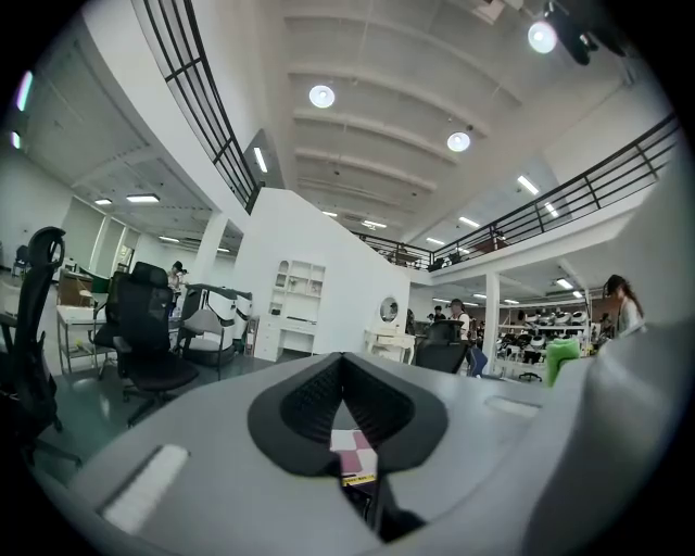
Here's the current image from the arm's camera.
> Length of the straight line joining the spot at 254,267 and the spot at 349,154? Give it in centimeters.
491.9 cm
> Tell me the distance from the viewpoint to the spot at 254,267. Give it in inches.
123.1 in
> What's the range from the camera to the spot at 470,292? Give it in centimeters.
526.7 cm
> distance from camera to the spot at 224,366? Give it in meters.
1.762 m
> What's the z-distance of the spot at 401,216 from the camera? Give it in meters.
7.456 m
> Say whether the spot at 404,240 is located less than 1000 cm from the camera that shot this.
Yes
